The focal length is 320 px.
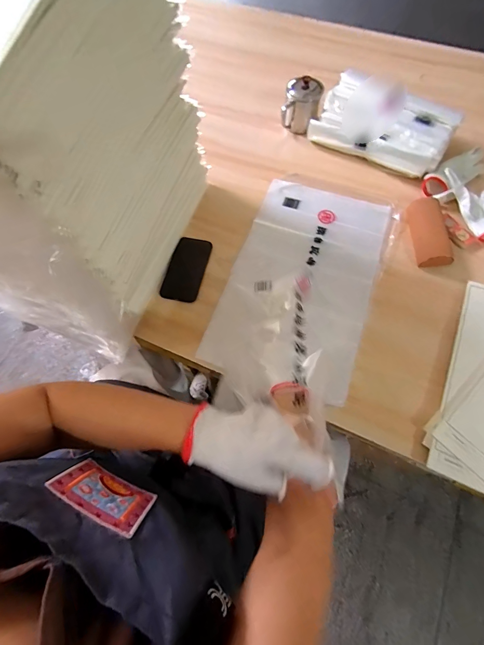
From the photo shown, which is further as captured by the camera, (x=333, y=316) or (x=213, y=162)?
(x=213, y=162)

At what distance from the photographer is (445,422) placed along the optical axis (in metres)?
0.518

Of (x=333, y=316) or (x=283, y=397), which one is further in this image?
(x=333, y=316)

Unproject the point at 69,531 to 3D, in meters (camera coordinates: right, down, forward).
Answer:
(-0.125, 0.151, 0.234)

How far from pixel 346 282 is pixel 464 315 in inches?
8.93

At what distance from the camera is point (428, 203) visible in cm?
69.3

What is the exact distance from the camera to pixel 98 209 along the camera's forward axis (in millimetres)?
428

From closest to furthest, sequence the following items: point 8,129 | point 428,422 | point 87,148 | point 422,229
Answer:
1. point 8,129
2. point 87,148
3. point 428,422
4. point 422,229

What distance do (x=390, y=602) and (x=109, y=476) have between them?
128.6cm

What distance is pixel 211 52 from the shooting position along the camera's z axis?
1.000m

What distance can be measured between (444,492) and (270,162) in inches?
51.60

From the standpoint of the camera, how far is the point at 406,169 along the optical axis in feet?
2.417

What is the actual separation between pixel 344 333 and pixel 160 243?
39.3cm

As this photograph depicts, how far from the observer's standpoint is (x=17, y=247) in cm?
30.5

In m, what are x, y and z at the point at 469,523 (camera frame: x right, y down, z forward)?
(0.868, 0.765, 1.229)

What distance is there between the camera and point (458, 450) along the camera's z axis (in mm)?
504

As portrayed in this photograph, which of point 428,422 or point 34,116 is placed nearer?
point 34,116

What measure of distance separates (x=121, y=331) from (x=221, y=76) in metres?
0.856

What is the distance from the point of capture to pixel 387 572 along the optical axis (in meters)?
1.150

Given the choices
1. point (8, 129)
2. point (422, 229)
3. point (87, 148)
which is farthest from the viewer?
point (422, 229)

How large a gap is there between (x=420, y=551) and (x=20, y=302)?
1484mm

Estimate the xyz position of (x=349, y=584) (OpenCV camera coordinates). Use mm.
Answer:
(370, 900, 1108)

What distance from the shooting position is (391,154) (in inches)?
29.14
